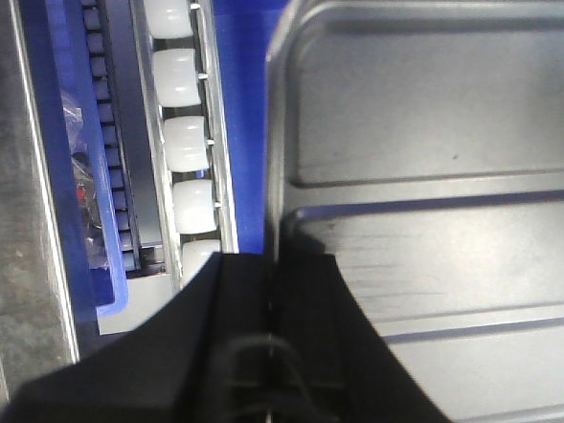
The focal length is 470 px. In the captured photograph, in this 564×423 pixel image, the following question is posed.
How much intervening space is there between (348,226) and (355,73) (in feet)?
0.133

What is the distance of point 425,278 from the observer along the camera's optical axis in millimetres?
146

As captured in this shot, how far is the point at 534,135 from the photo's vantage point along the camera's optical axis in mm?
131

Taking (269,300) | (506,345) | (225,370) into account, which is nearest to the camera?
(225,370)

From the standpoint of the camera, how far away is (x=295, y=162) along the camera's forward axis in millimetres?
118

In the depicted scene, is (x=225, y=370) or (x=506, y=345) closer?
(x=225, y=370)

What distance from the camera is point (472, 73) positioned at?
12.2cm

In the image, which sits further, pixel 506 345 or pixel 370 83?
pixel 506 345

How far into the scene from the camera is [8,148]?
208mm

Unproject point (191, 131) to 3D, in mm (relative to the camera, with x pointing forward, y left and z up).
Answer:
(241, 47, 41)

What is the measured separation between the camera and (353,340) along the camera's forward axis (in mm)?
85

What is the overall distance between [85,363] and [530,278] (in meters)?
0.136

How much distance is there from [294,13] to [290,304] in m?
0.062

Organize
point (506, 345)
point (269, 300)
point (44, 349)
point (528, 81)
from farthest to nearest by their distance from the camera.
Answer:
point (44, 349)
point (506, 345)
point (528, 81)
point (269, 300)

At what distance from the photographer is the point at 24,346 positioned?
224 millimetres

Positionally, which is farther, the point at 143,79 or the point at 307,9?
the point at 143,79

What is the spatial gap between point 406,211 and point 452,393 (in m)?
0.072

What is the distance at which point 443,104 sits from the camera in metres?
0.123

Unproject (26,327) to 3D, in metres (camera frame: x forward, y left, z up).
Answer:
(0.222, 0.119, -0.054)

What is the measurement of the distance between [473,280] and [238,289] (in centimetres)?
8.3

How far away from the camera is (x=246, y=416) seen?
0.076 m

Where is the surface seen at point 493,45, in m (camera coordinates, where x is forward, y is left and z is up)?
(0.121, -0.053, 0.042)
